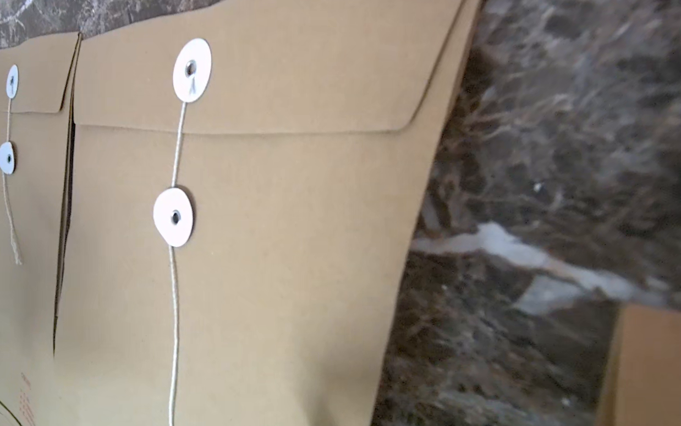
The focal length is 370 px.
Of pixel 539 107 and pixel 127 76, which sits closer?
pixel 539 107

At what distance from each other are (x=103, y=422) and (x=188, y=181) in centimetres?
15.3

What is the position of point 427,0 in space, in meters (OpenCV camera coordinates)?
(0.022, -0.052, 0.106)

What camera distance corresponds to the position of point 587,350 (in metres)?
0.085

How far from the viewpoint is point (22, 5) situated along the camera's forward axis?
0.941ft

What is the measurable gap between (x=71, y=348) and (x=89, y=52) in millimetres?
174

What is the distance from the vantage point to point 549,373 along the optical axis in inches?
3.49

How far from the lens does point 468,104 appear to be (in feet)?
0.335

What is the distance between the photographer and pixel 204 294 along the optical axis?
5.87 inches

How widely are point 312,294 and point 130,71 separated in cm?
15.1

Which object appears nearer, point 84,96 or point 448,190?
point 448,190

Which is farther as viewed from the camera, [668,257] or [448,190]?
[448,190]

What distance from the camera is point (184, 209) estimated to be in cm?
15.7

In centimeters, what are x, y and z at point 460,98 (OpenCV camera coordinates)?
(3.1, -2.7, 10.3)

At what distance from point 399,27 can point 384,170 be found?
3.6 centimetres

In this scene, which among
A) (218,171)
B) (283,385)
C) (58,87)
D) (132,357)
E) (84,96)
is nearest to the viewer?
(283,385)

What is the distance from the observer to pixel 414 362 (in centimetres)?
10.5

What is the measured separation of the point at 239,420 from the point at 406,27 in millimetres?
138

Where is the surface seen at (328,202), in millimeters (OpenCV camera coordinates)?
(-5, -3, 118)

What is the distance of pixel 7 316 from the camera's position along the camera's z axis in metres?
0.297

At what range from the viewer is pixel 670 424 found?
0.249 feet

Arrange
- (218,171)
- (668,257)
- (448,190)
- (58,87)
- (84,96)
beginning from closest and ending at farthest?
(668,257) < (448,190) < (218,171) < (84,96) < (58,87)

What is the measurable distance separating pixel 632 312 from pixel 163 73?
0.186 metres
